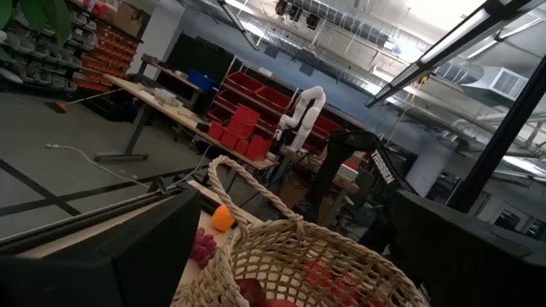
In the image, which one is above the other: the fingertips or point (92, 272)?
The fingertips.
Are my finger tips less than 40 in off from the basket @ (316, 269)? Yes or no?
Yes.
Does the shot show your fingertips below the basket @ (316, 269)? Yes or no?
No.
